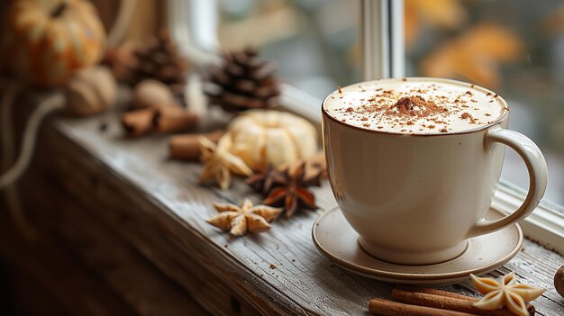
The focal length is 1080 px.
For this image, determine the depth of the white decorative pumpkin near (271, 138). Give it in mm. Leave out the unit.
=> 744
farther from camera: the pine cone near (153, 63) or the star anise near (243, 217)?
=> pine cone
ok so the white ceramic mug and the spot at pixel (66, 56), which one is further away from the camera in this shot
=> spot at pixel (66, 56)
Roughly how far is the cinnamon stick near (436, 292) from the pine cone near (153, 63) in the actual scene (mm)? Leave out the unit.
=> 417
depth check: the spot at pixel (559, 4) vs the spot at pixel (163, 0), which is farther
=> spot at pixel (163, 0)
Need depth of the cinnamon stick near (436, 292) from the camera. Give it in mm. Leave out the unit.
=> 579
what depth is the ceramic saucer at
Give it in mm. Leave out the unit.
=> 581
